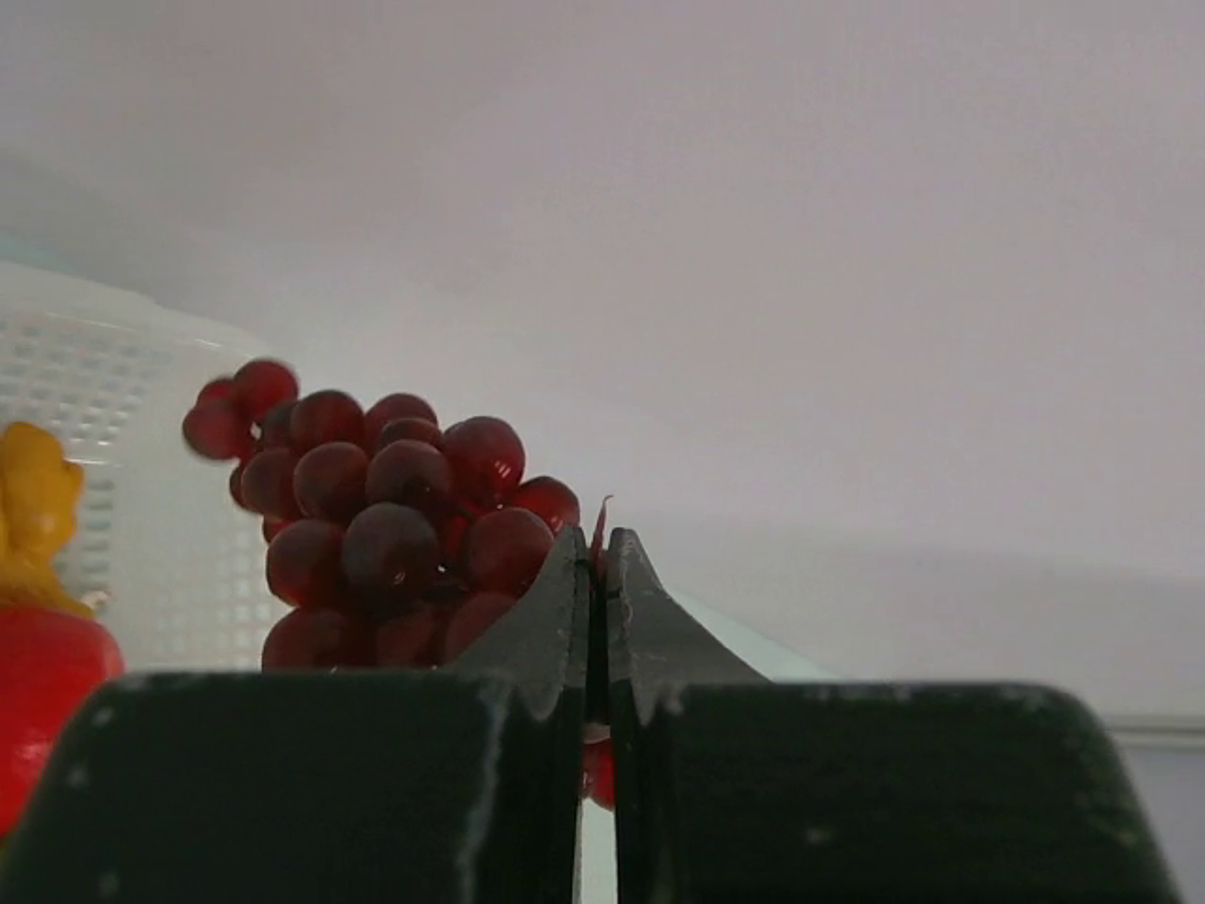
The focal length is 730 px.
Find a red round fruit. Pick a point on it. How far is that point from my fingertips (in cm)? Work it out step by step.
Where the fingertips would meet: at (590, 537), depth: about 14.9 cm
Red round fruit: at (482, 447), depth: about 17.2 cm
Forward = object depth - fingertip depth = 17.2 - 14.9 = 2.3 cm
Right of the fingertips: about -2.6 cm
Down from the fingertips: about -1.8 cm
Total distance = sqrt(forward^2 + right^2 + down^2) = sqrt(2.3^2 + (-2.6)^2 + (-1.8)^2) = 3.9 cm
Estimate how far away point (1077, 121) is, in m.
0.202
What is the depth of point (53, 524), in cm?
30.2
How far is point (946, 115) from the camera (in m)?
0.206
